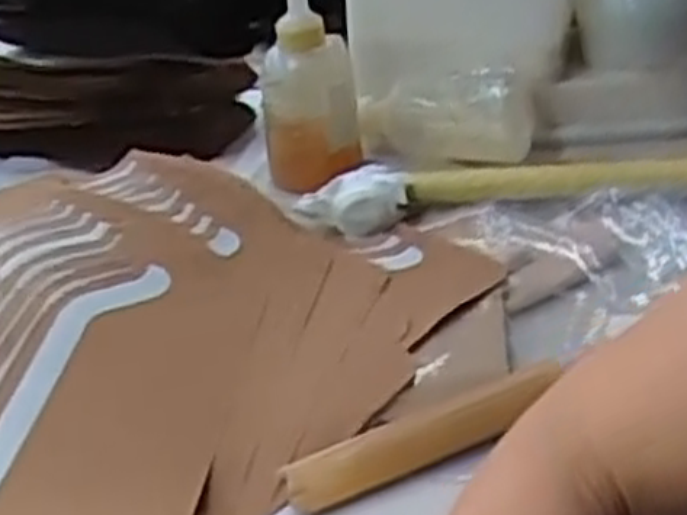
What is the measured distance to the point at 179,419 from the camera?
531mm

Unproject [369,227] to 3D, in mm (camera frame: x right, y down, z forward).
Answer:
(16, -19, 705)

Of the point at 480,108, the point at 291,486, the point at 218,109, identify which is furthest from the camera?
the point at 218,109

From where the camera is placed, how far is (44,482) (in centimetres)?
47.5

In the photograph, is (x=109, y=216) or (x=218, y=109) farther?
(x=218, y=109)

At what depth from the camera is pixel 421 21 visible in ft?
2.837

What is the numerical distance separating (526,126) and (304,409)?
32.7 centimetres

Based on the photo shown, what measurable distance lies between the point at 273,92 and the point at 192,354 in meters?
0.228

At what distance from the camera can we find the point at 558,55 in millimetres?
818

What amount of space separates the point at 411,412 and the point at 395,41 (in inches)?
14.82

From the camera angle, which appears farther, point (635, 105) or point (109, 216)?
point (635, 105)

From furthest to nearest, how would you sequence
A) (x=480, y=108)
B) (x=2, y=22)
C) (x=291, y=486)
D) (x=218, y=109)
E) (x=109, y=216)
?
1. (x=2, y=22)
2. (x=218, y=109)
3. (x=480, y=108)
4. (x=109, y=216)
5. (x=291, y=486)

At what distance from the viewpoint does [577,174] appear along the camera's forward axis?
0.736 metres

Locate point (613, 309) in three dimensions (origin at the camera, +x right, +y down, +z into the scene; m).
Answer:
(0.147, 0.028, 0.624)

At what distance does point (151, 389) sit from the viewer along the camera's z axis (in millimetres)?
544

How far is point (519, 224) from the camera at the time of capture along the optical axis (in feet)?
2.305

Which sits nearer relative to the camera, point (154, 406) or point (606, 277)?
point (154, 406)

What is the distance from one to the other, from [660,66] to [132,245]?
0.414m

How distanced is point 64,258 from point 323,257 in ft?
0.498

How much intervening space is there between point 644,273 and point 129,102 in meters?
0.376

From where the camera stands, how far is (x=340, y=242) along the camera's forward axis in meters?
0.693

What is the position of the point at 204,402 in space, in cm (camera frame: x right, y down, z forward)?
(-6.7, 7.0, 54.4)

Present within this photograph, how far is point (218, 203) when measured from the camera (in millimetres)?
693
